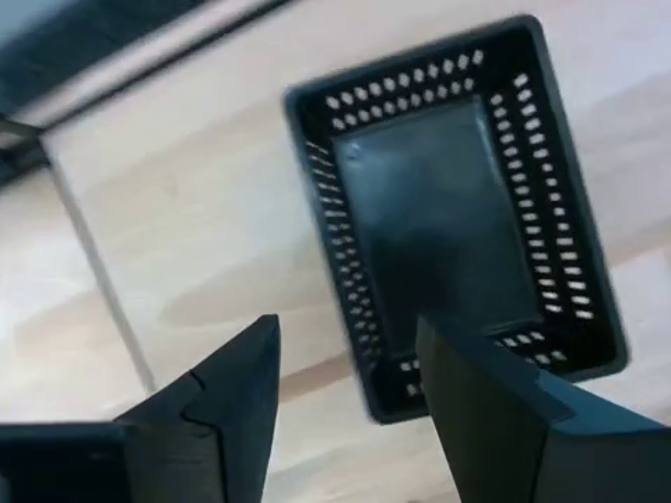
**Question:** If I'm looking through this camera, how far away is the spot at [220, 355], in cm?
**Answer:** I'd say 8.0 centimeters.

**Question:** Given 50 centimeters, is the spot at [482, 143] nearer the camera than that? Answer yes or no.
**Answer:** Yes.

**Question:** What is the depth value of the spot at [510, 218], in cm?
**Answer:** Approximately 24.9 centimeters.

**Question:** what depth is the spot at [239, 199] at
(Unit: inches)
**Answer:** It's 10.7 inches away.

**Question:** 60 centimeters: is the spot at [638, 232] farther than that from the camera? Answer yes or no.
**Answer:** No.

